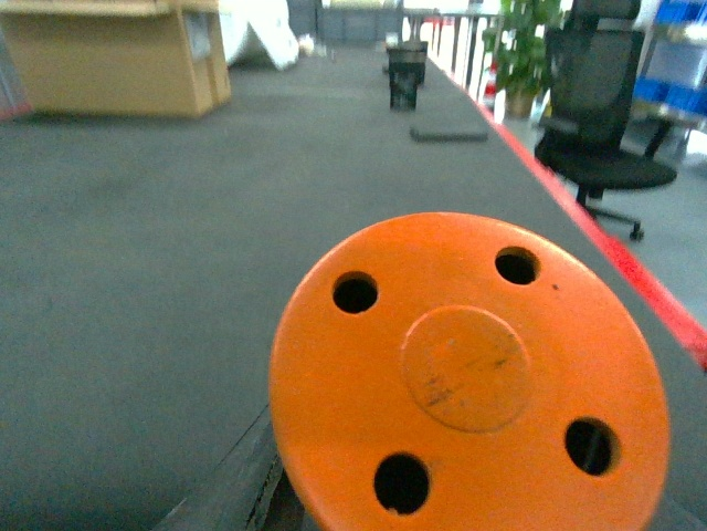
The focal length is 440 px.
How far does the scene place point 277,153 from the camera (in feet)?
2.96

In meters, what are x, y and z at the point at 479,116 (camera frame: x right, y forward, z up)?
(0.311, 1.166, 0.420)

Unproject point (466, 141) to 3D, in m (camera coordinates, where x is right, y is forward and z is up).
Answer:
(0.235, 0.994, 0.303)

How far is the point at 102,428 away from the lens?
34.0cm

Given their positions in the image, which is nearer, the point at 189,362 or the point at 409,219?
the point at 409,219

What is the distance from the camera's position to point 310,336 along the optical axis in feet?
0.24

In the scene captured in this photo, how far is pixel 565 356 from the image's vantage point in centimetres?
7.1

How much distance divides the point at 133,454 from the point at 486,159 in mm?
790

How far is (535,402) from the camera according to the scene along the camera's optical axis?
0.07 m

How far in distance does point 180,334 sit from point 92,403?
3.70 inches

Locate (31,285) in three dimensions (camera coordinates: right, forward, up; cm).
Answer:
(-37.1, 49.5, -1.1)

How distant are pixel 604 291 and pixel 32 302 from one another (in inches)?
21.83

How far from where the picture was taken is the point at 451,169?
835mm

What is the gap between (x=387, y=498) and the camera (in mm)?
67

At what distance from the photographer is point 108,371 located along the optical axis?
387 mm

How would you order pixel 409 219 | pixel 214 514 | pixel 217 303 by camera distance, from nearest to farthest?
1. pixel 214 514
2. pixel 409 219
3. pixel 217 303

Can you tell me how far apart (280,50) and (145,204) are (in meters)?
1.37

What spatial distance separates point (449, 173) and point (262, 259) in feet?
1.41

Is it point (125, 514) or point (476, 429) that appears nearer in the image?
point (476, 429)

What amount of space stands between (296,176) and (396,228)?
0.74 m

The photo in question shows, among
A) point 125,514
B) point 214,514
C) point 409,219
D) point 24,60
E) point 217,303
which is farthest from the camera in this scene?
point 24,60

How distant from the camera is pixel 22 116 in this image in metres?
1.12

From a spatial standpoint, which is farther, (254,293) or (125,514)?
(254,293)
